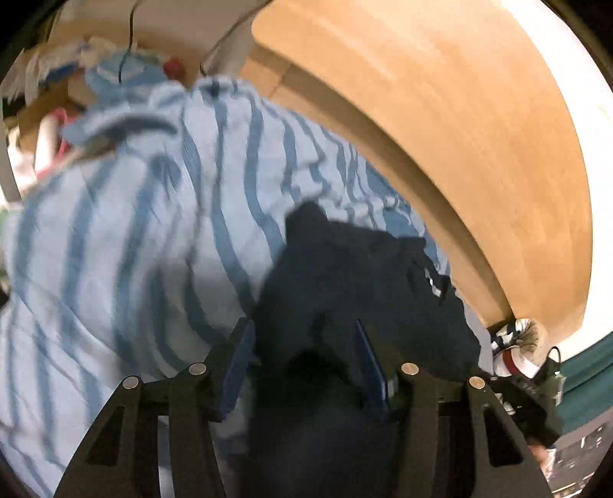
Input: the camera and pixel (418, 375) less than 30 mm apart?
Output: no
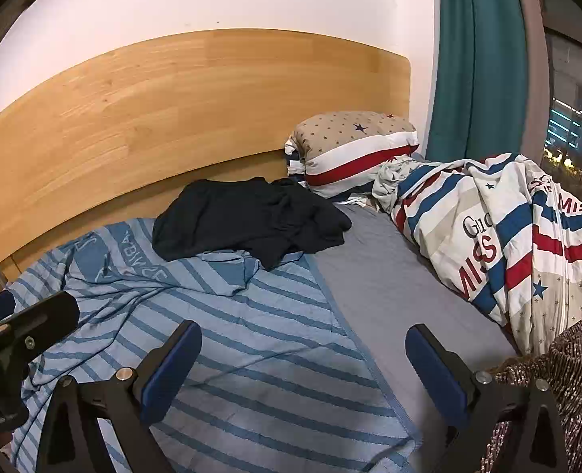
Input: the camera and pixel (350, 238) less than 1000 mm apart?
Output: yes
